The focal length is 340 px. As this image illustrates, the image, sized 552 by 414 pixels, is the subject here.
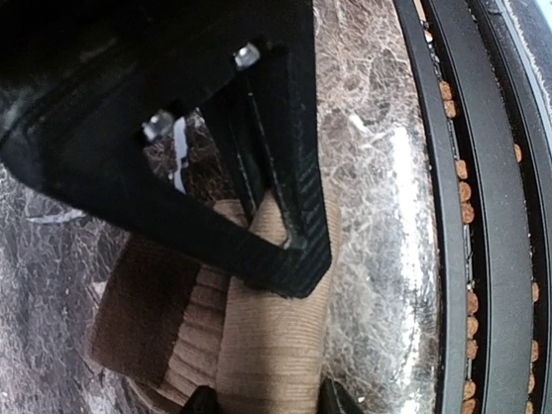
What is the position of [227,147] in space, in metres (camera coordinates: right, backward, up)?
(-0.013, -0.091, 0.016)

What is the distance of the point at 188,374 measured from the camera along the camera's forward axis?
0.10 meters

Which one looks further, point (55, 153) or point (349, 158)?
point (349, 158)

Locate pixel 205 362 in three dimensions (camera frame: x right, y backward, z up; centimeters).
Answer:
(-2.3, -10.3, -5.1)

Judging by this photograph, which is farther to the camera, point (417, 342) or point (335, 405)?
point (417, 342)

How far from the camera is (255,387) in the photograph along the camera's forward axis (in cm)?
8.1

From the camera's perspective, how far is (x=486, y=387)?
96mm

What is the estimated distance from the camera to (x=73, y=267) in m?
0.13

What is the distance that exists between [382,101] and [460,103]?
0.114ft

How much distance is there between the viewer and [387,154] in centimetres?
12.1

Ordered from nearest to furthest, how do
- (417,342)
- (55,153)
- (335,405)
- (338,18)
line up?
(55,153) < (335,405) < (417,342) < (338,18)

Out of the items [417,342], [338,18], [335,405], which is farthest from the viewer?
[338,18]

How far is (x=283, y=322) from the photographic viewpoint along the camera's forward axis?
0.289 feet

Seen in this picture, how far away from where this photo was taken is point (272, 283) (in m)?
0.08

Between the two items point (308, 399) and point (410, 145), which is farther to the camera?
point (410, 145)

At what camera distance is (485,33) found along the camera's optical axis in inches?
5.17

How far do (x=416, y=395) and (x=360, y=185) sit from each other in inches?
3.09

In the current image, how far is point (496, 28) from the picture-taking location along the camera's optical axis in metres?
0.13

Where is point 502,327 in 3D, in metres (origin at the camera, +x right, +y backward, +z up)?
(0.084, -0.100, -0.043)

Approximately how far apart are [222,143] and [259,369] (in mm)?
62

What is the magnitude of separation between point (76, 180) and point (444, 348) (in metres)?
0.12

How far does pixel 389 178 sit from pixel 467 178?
0.04m
